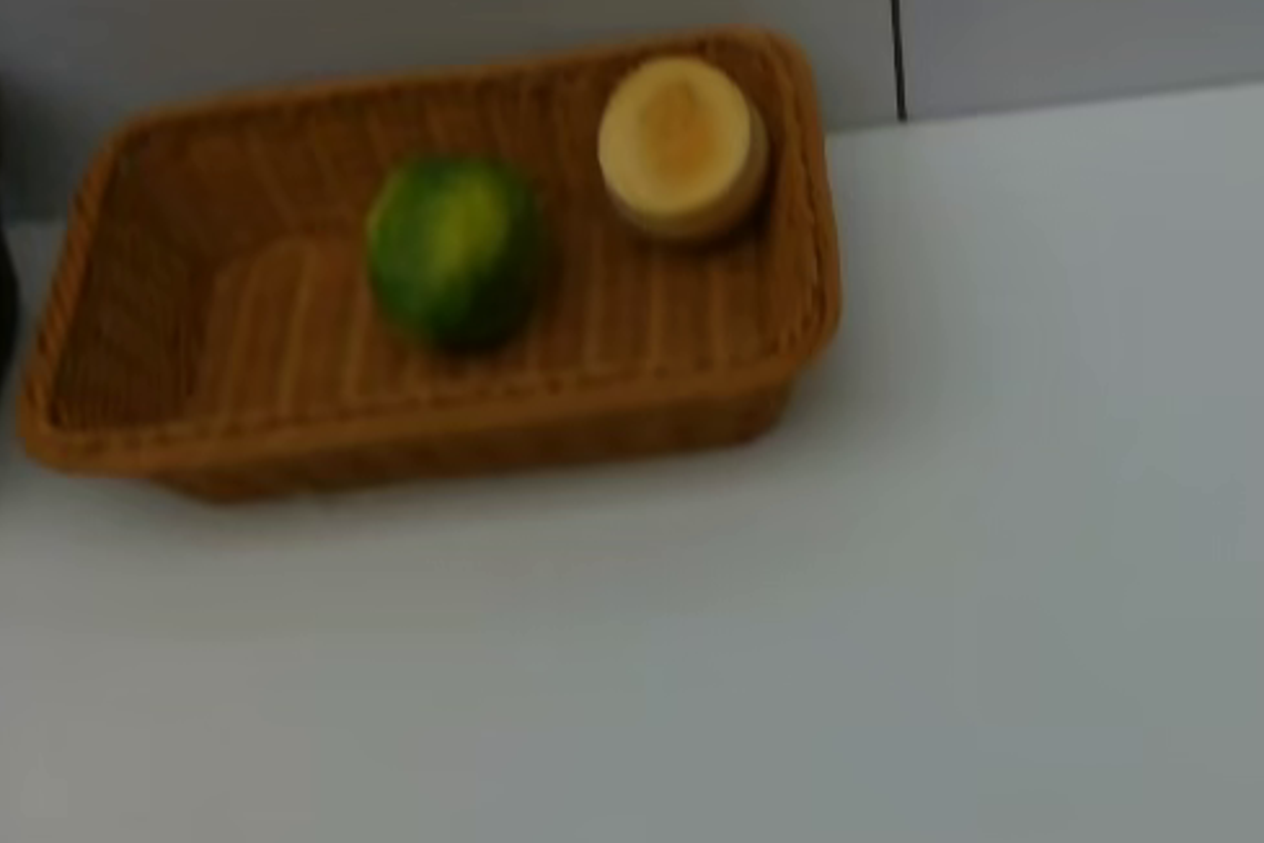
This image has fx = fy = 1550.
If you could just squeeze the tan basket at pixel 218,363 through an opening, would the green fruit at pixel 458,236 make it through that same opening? Yes
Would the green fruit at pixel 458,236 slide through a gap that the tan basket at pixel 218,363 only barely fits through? Yes
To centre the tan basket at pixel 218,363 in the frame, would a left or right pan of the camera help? Left
